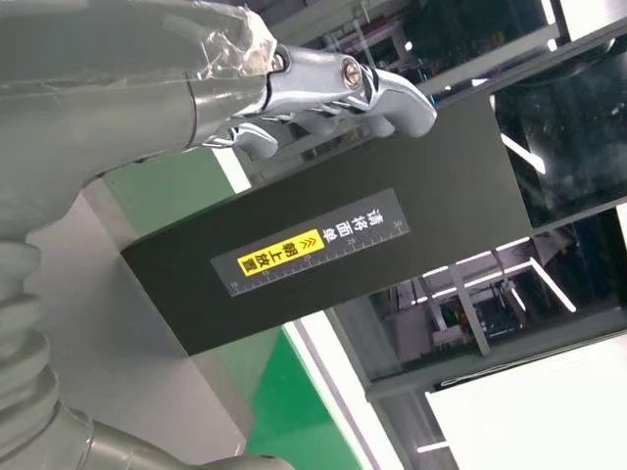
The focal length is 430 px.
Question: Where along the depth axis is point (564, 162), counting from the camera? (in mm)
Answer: 361

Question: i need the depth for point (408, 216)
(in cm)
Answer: 40

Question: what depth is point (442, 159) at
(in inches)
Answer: 15

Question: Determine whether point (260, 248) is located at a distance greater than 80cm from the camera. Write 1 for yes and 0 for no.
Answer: 0

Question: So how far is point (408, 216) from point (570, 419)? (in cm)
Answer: 314

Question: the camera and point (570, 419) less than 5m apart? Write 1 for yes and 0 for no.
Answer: 1

